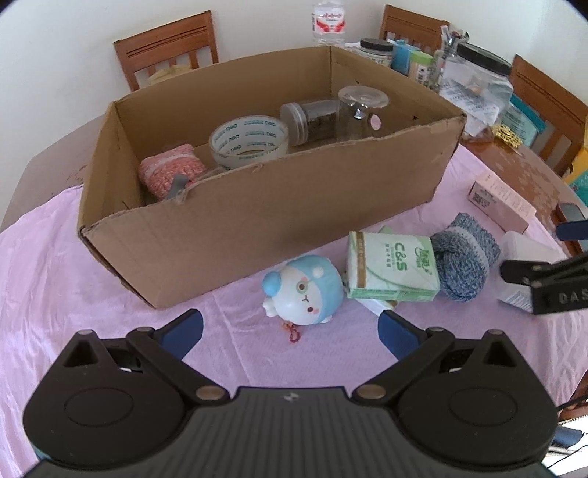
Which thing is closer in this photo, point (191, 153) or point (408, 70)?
point (191, 153)

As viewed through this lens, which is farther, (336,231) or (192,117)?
(192,117)

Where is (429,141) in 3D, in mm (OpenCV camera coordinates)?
(101, -77, 171)

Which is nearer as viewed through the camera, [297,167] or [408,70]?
[297,167]

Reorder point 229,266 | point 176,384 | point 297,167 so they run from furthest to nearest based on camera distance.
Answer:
point 229,266, point 297,167, point 176,384

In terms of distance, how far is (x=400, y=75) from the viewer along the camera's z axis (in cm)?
21.7

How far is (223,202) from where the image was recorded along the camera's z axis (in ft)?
0.455

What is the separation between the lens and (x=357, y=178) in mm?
171

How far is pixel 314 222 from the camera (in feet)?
0.626

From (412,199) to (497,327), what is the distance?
140 millimetres

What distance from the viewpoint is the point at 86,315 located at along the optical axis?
0.632 ft

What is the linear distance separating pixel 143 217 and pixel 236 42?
3.703 ft

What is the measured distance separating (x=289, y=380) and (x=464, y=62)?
0.432 metres

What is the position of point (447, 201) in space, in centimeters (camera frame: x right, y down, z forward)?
(16.7, -4.9, 25.6)

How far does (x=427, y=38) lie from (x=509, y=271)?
1.227 meters

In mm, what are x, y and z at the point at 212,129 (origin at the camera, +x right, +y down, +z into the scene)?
(-99, -148, 312)

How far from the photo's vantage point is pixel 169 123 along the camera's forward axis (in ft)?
0.915

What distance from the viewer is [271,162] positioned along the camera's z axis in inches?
5.14

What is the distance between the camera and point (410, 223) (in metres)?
0.240

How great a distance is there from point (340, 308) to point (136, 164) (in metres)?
0.275

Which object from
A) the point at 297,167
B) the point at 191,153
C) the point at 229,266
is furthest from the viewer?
the point at 191,153

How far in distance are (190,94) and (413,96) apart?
0.240 metres

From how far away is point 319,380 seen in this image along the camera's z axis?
0.167 metres
